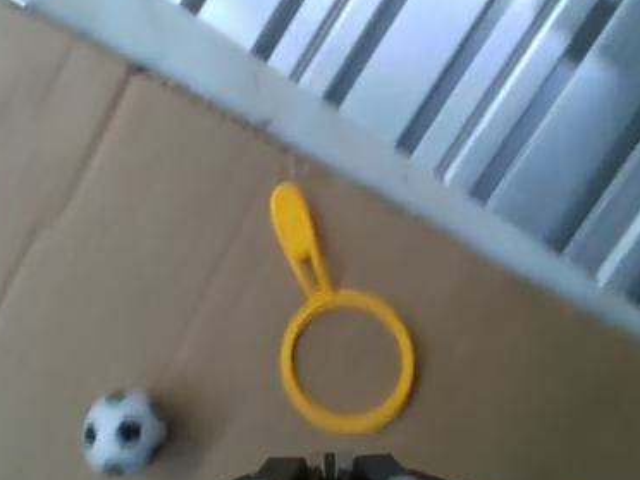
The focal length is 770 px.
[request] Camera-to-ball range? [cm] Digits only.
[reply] 33.1
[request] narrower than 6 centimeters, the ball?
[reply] yes
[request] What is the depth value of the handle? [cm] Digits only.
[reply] 34.8
